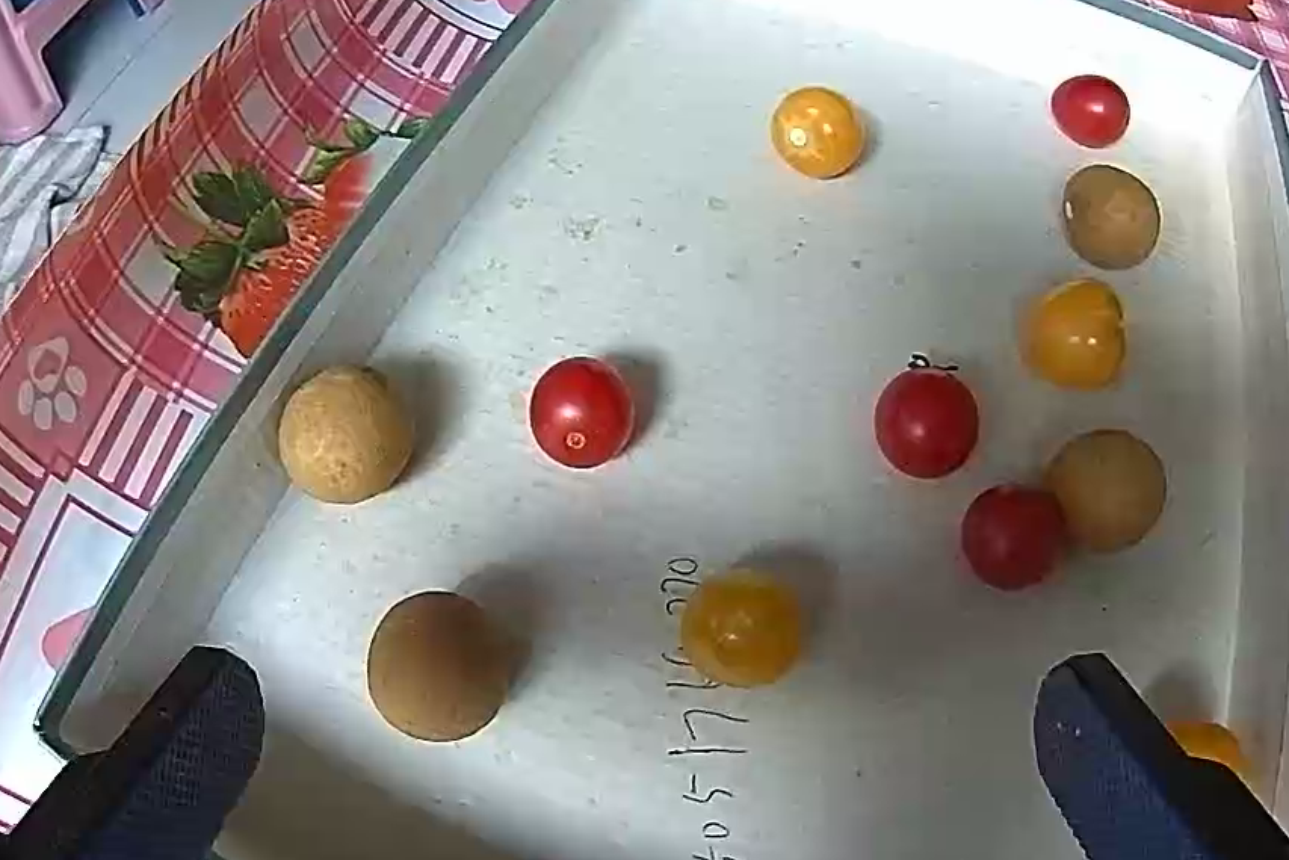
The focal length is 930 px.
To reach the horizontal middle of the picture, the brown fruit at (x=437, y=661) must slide right.
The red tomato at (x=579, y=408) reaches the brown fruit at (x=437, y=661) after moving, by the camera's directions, 2.1 cm to the left, 4.0 cm down and 3.0 cm back.
